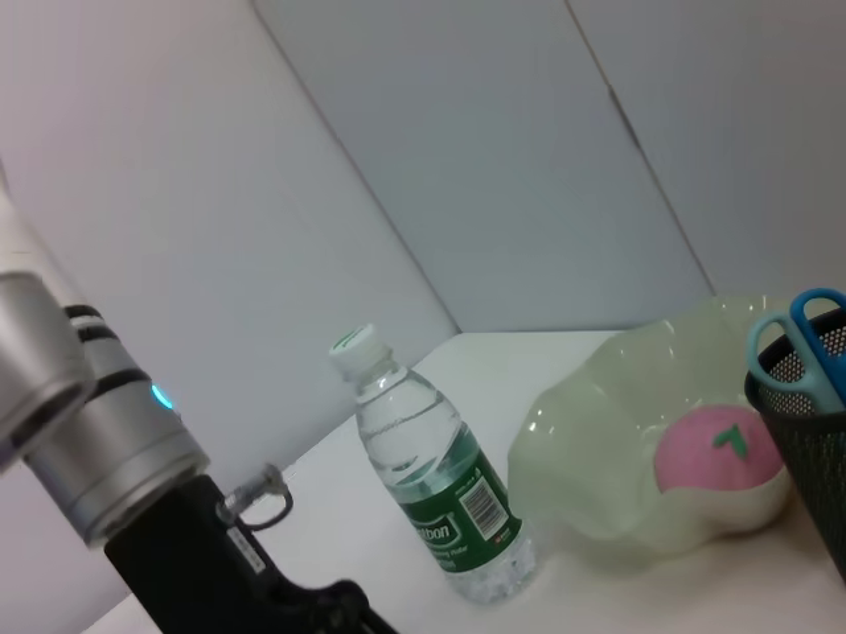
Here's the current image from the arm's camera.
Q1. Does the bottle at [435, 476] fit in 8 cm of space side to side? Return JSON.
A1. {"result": true}

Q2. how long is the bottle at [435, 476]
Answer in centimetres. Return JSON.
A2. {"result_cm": 18.3}

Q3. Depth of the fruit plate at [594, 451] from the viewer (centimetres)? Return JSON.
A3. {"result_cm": 52.5}

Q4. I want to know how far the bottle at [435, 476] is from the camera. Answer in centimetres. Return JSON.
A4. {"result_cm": 44.9}

